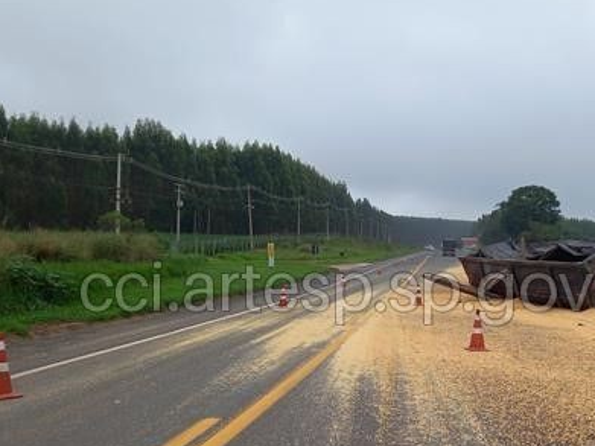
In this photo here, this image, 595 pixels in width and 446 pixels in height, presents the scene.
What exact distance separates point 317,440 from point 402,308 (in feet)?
49.4

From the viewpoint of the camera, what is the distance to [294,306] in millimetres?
22210

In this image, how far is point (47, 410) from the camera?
302 inches

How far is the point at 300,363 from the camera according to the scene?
1069 cm

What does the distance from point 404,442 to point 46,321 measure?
502 inches

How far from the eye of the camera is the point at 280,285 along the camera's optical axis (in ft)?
112

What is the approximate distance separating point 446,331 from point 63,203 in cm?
6944

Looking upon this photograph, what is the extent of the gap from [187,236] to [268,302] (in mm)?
49811

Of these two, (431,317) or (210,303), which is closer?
(431,317)

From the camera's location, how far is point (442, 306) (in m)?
21.6

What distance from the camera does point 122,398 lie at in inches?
326

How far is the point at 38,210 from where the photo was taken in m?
77.3

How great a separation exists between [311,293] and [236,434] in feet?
75.7

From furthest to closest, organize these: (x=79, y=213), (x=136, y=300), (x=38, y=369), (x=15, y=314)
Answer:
(x=79, y=213) → (x=136, y=300) → (x=15, y=314) → (x=38, y=369)

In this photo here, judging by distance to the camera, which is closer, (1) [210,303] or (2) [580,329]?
(2) [580,329]

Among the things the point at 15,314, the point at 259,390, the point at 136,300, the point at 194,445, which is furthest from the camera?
the point at 136,300

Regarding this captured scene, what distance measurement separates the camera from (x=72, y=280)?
22.5m

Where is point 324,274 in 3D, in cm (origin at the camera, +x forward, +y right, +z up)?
(4665, 181, -335)

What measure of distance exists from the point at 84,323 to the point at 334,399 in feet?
36.8

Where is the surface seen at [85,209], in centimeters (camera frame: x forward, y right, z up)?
(8184, -2240, 125)

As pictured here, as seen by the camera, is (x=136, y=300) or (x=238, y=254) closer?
(x=136, y=300)

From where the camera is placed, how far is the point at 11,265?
1930cm

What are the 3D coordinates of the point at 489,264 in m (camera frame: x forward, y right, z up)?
(26.26, 7.04, -1.52)
